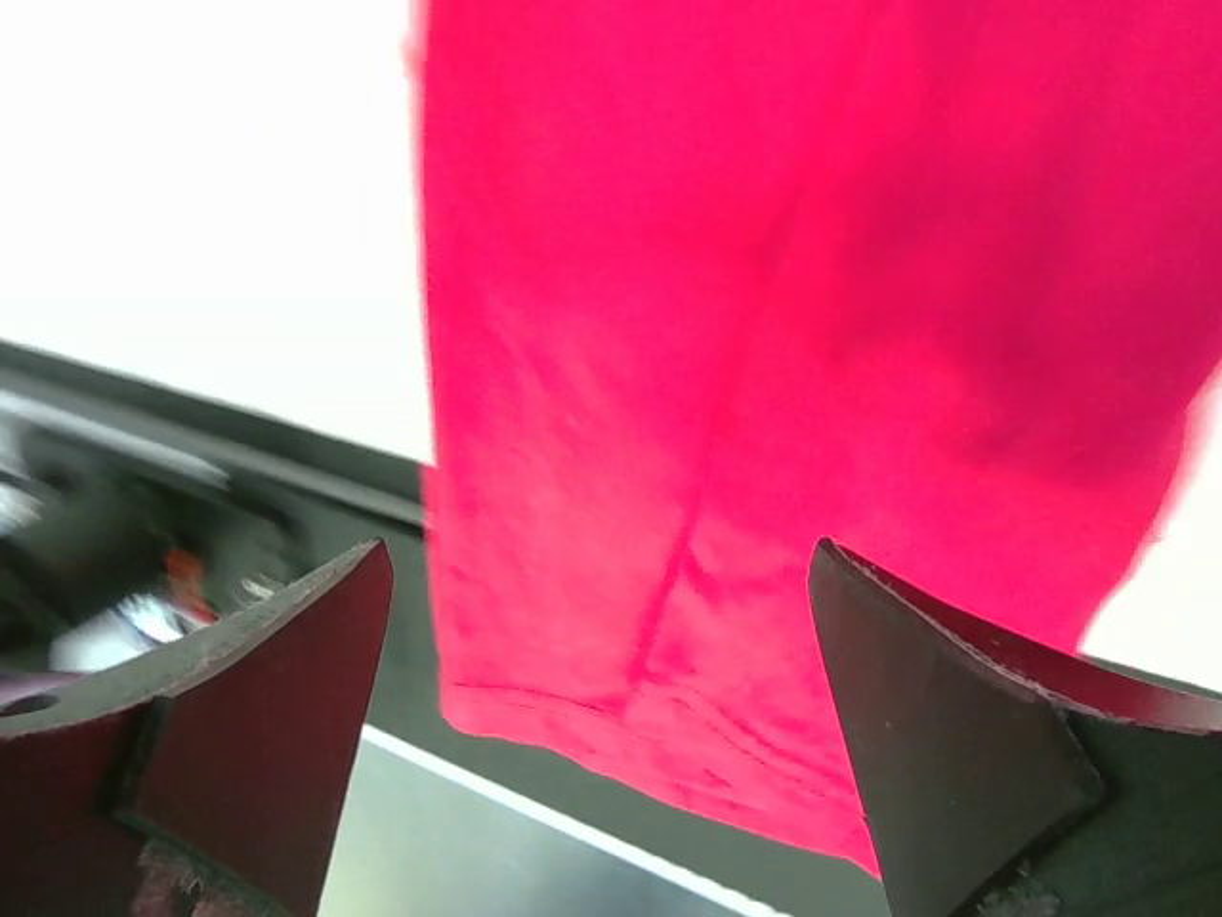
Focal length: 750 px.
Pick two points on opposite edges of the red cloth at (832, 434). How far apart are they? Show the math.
True span ≈ 22.5 cm
Opposite edges: (438, 434), (1182, 434)
Apparent span = 1182 − 438 = 744 px
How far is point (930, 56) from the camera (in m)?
0.173
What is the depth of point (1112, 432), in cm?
18.6
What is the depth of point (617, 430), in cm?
24.6
